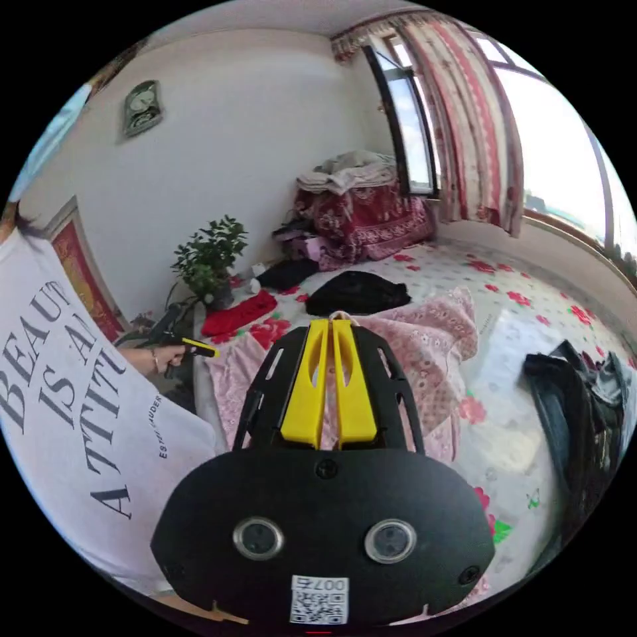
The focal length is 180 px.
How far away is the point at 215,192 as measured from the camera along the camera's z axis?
0.91 metres

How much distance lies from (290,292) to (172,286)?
0.86 metres

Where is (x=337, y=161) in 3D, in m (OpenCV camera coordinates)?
(0.129, -1.155, 1.009)

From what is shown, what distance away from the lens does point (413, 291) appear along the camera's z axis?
0.73 meters

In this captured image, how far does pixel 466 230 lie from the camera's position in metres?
1.03

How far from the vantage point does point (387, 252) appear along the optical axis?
1.10 m

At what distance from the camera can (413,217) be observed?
1133mm

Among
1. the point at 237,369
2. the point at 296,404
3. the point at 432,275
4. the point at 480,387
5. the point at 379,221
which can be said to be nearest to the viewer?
the point at 296,404

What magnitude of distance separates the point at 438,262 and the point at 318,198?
2.755ft

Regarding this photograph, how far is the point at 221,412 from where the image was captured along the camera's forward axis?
16.43 inches

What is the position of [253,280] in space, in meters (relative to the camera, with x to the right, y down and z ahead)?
(-0.380, -0.259, 1.019)

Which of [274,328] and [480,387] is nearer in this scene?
[480,387]

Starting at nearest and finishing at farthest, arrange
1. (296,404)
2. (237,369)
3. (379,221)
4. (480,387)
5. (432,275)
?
(296,404), (480,387), (237,369), (432,275), (379,221)

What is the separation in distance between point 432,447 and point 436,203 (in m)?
1.63

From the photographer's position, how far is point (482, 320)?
50.8 cm

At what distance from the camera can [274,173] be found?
100.8cm

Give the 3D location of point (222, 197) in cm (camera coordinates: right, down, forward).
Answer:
(-63.0, -83.1, 94.5)

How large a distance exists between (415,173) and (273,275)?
55.13 inches

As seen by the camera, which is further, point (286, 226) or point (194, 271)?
point (286, 226)

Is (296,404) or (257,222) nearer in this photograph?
(296,404)

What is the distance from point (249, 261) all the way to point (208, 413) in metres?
1.09

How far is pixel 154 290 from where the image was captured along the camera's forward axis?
38.26 inches

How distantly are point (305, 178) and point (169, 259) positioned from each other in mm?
1071
